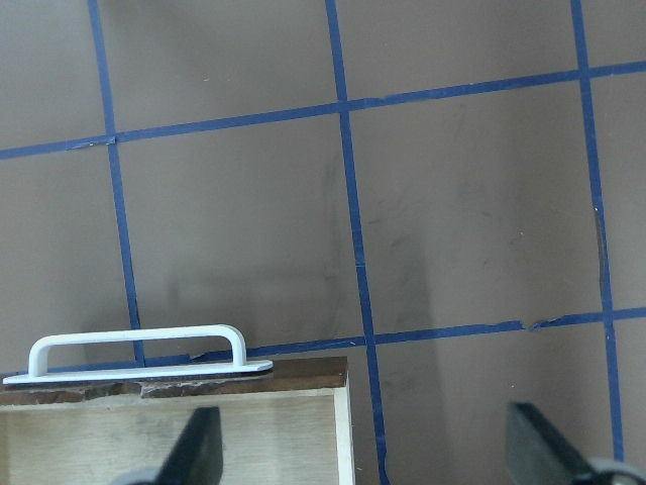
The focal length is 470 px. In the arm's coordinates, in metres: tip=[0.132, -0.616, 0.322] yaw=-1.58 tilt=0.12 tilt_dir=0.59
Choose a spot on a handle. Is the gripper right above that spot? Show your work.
Handle: at (38, 353)
Where the gripper would land: (359, 301)
Gap right in the image ~ -0.244 m
Gap up in the image ~ -0.020 m
Image right, in the arm's axes = (cos(yaw), sin(yaw)) = (cos(-1.58), sin(-1.58)) = (-0.009, -1.000)
Image up, in the arm's axes = (-sin(yaw), cos(yaw)) = (1.000, -0.009)
Move = gap right * image right + gap up * image up = -0.244 * (-0.009, -1.000) + (-0.020) * (1.000, -0.009) = (-0.018, 0.244) m
New position = tip + move = (0.132, -0.616) + (-0.018, 0.244) = (0.114, -0.372) m
Length of the move = sqrt((-0.018)**2 + 0.244**2) = 0.245 m
Lined up (within 0.02 m)? 0.245 >= 0.02, so no
